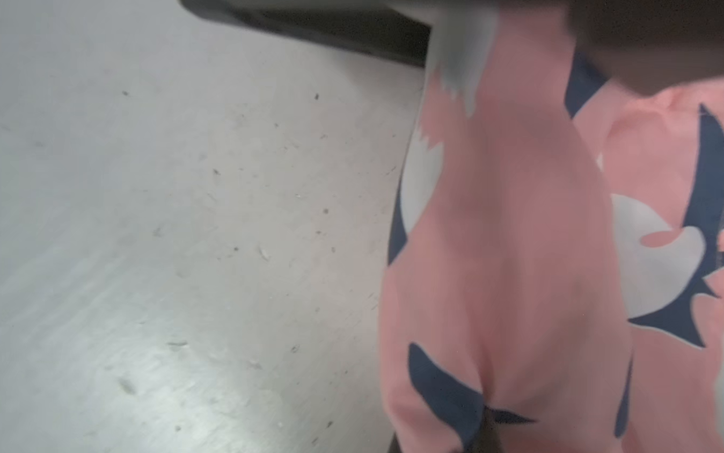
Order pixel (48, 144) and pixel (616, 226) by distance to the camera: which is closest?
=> Looks like pixel (48, 144).
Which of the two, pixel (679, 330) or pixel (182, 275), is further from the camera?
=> Pixel (679, 330), by depth.
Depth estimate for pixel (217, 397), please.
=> 109 mm or so.
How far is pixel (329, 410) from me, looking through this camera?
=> I'd estimate 115 mm.
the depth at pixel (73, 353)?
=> The camera is 106 mm from pixel (73, 353).
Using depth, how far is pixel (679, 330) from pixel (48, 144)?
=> roughly 226 mm
